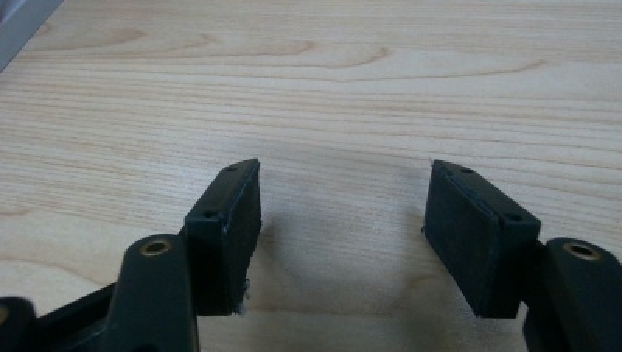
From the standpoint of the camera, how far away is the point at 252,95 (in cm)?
13.9

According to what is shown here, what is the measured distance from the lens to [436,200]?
0.087 meters

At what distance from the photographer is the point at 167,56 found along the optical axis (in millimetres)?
153

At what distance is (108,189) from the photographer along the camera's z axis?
0.121m

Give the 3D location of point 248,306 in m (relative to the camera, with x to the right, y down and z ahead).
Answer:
(-0.018, 0.038, 0.099)

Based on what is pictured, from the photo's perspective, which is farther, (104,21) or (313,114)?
(104,21)

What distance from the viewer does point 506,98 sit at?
0.436ft

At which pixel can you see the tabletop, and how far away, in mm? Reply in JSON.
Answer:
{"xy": [331, 78], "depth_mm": 142}

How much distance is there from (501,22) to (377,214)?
11.6cm

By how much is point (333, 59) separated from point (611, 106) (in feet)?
0.361

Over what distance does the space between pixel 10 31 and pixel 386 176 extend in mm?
183

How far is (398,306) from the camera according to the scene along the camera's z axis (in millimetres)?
97

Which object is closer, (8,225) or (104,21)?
(8,225)

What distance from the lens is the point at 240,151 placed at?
126 millimetres

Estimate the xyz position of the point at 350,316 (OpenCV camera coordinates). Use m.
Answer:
(0.011, 0.040, 0.097)

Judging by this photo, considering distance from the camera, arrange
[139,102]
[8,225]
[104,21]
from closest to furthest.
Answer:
[8,225], [139,102], [104,21]

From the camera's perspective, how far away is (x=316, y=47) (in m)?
0.152

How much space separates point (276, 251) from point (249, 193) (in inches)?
1.21
